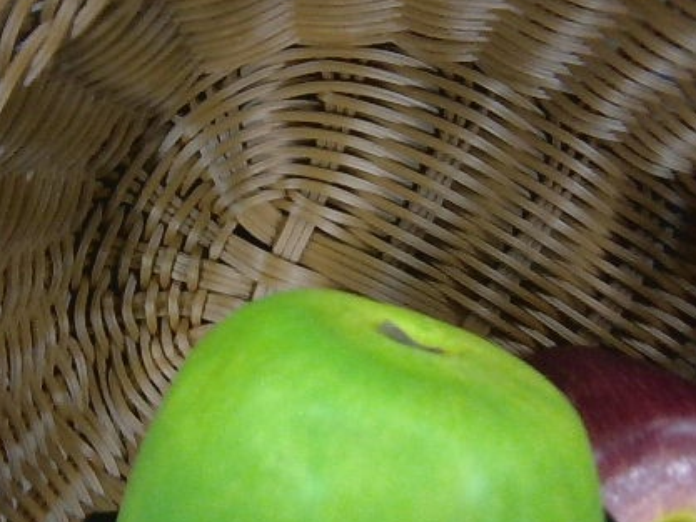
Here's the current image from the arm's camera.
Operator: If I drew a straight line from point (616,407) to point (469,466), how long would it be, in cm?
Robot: about 8.5 cm
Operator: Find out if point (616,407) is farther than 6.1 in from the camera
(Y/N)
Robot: Y
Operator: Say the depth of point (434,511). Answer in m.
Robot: about 0.124 m
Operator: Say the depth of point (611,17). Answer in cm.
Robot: about 18.6 cm
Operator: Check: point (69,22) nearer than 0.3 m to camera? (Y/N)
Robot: Y
